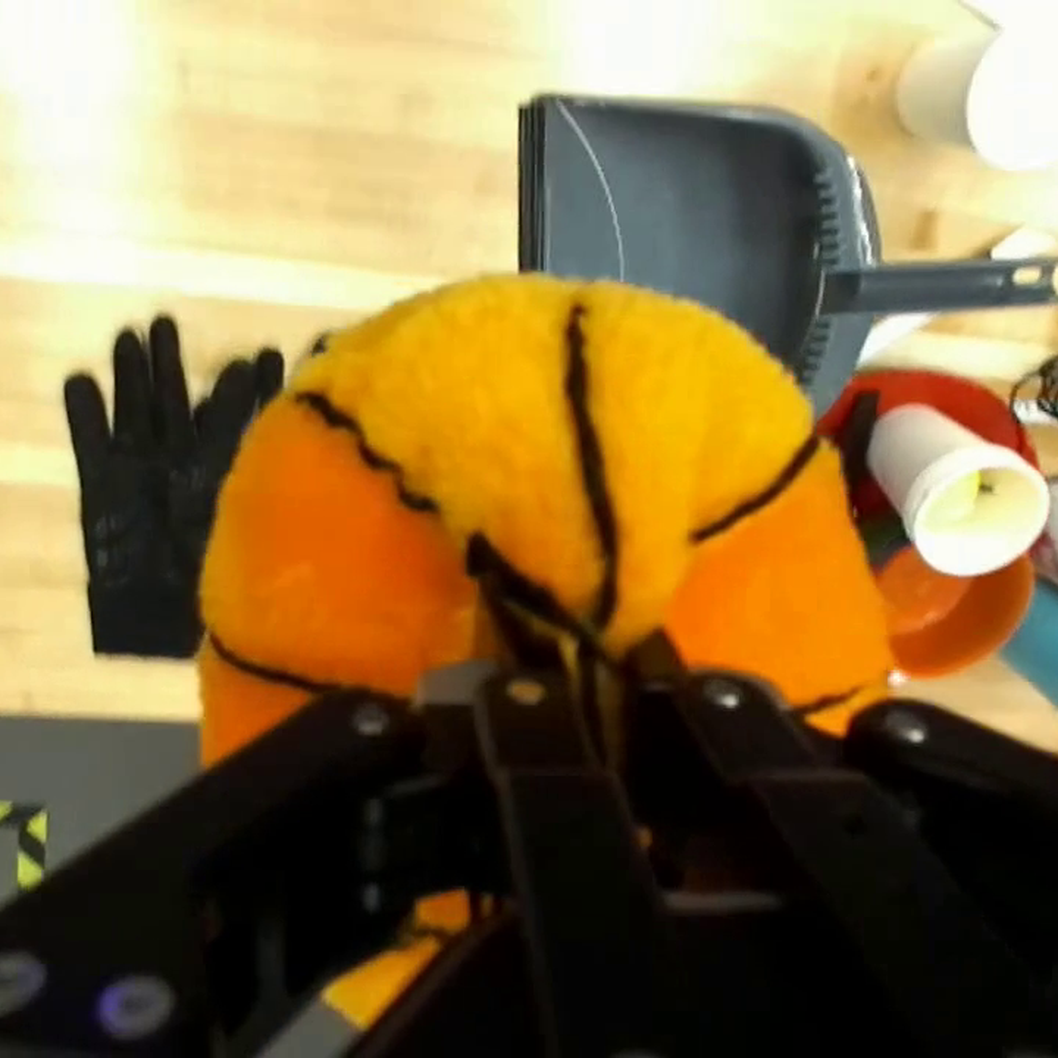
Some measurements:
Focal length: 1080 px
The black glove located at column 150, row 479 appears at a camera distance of 0.68 m.
